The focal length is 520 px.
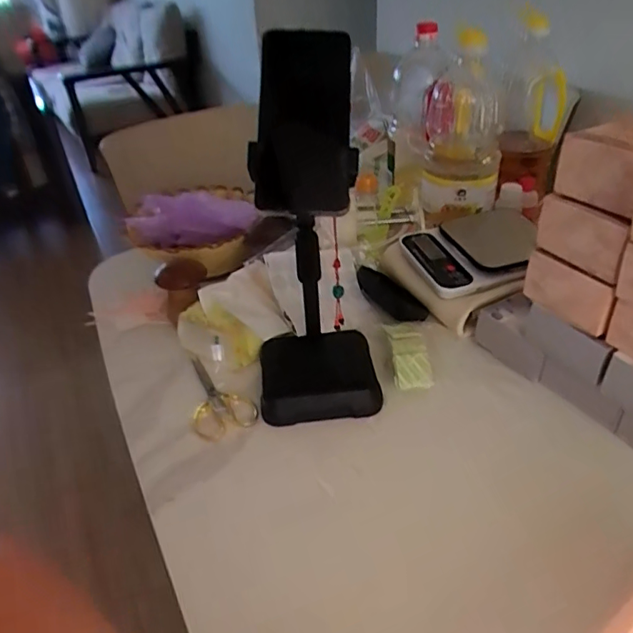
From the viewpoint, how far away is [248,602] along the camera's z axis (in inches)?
19.78

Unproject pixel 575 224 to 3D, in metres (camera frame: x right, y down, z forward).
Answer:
(0.217, -0.077, 0.439)

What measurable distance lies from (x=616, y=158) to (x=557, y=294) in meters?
0.13

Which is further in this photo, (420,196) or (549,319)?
(420,196)

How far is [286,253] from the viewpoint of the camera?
0.61 metres

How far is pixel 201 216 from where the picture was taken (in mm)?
740

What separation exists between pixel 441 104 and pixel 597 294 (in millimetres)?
383

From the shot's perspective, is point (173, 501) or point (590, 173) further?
point (173, 501)

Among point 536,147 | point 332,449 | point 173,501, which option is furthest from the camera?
point 536,147

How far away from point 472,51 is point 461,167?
0.460 ft

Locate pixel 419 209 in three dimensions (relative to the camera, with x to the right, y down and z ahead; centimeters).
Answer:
(14.2, -14.8, 72.6)

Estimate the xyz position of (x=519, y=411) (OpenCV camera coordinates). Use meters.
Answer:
(0.198, 0.093, 0.513)

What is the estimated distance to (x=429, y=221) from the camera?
28.26 inches

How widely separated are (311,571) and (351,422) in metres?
0.15

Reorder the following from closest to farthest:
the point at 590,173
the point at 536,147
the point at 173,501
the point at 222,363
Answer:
1. the point at 590,173
2. the point at 173,501
3. the point at 222,363
4. the point at 536,147

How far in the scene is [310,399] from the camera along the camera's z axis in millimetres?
515

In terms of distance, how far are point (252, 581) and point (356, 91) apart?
1.28 metres

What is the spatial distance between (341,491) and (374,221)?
0.37 meters

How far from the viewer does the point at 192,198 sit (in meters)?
0.75

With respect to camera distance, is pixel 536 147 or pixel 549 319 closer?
pixel 549 319

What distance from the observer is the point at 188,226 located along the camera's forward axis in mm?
752

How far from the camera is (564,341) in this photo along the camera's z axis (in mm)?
499

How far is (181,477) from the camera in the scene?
18.97 inches
